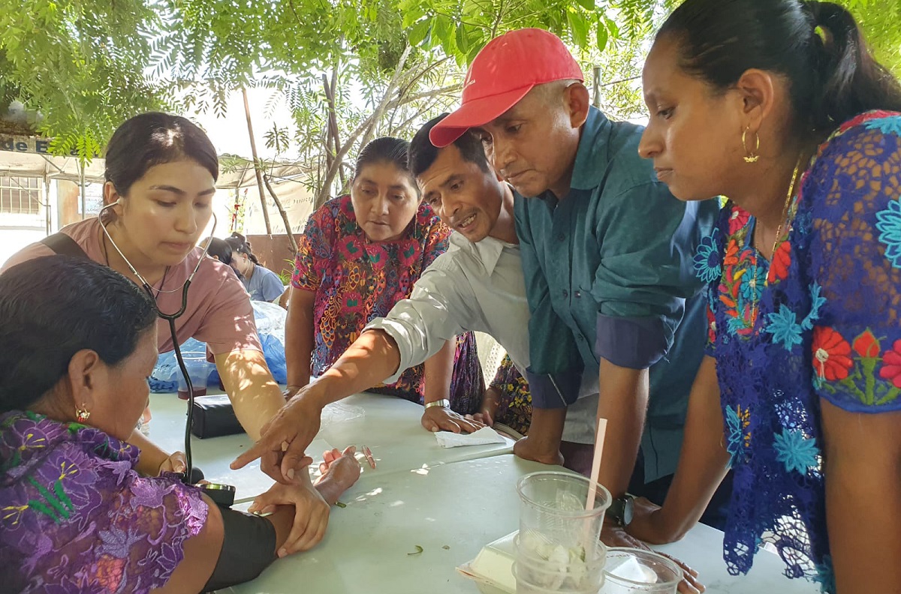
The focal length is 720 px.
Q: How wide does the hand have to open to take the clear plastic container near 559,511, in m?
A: 0.094 m.
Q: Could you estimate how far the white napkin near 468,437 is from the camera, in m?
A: 1.407 m.
